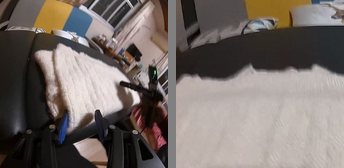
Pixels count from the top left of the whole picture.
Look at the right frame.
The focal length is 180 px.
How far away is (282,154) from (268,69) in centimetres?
20.4

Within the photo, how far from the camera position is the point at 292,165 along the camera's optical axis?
119 mm

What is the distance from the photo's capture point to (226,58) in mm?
416

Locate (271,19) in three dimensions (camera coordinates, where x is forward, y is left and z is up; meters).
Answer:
(0.955, -0.046, 0.367)

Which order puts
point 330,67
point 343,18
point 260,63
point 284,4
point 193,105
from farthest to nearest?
point 284,4 > point 343,18 > point 260,63 > point 330,67 > point 193,105

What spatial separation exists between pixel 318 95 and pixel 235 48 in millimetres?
320

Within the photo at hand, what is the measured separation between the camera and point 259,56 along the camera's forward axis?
0.371m

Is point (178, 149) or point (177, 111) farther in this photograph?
point (177, 111)

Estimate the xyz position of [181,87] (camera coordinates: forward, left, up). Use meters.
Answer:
(0.281, 0.135, 0.002)

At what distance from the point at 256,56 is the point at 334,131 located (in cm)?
26.9

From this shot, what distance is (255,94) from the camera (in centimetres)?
20.7

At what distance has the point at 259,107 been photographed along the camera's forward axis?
18.2 centimetres

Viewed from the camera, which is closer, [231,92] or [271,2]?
[231,92]

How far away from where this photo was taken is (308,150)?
0.125 m

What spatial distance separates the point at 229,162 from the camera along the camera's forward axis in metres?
0.137

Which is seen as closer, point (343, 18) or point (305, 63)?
point (305, 63)

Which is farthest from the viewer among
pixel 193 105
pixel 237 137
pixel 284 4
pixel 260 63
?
pixel 284 4

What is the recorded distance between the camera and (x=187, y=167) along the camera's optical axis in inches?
5.72

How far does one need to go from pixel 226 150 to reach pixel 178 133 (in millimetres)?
77

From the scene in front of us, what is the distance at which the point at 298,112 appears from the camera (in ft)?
0.528

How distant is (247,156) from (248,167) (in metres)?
0.011

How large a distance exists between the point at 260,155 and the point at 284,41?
0.320 metres

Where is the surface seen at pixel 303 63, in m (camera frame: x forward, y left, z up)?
(0.303, -0.075, 0.037)
